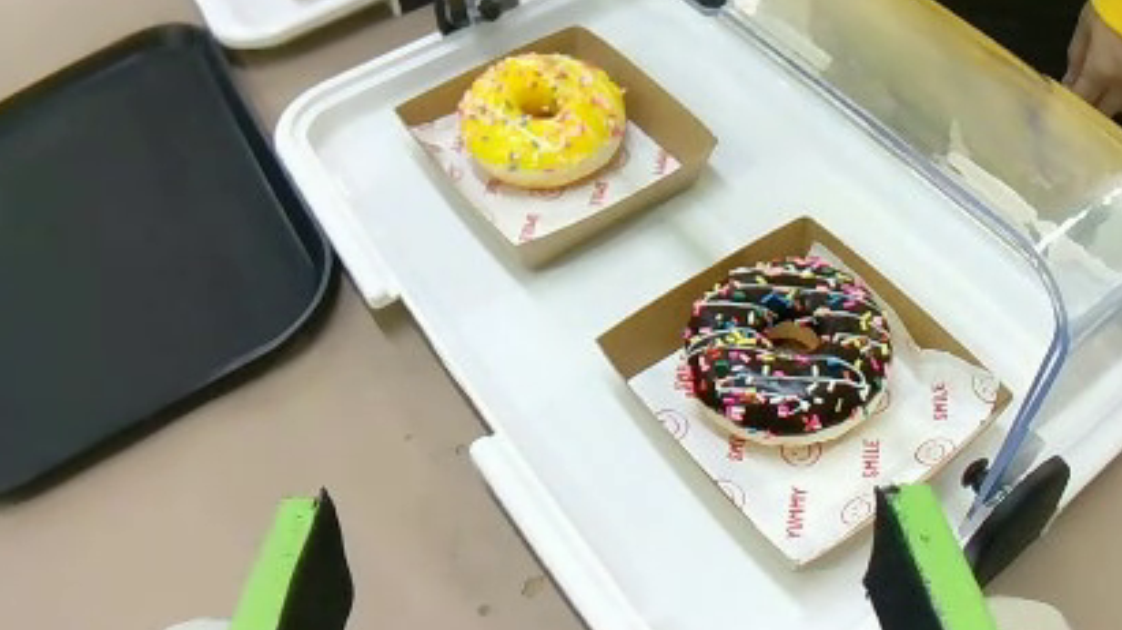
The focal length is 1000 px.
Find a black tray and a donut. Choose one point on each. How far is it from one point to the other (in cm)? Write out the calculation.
Black tray: pixel (113, 246), depth ≈ 55.6 cm
Donut: pixel (787, 345), depth ≈ 45.0 cm
Difference across the image ≈ 39.8 cm
Depth difference = 55.6 - 45.0 = 10.6 cm
Straight-line distance = √(difference across the image² + depth difference²) = √(39.8² + 10.6²) = 41.2 cm
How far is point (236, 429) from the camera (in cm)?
47.3
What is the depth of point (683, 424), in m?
0.440
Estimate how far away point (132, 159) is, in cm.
60.7
